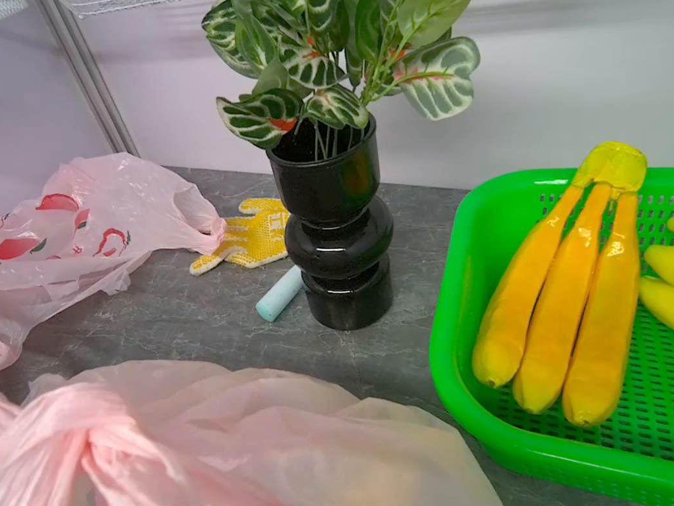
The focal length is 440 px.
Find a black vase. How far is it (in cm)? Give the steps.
Location: (339, 232)
Edges: (285, 236), (391, 218)
Apparent size = sqrt((391 - 285)^2 + (236 - 218)^2) = 108 px
Physical size: about 9.9 cm
Depth = focal length * physical size / apparent size = 440 * 9.9 / 108 = 40.3 cm
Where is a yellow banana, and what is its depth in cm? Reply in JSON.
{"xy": [667, 302], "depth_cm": 35.8}
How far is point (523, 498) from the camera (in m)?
0.31
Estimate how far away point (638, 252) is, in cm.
36.4
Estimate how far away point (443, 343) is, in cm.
29.6
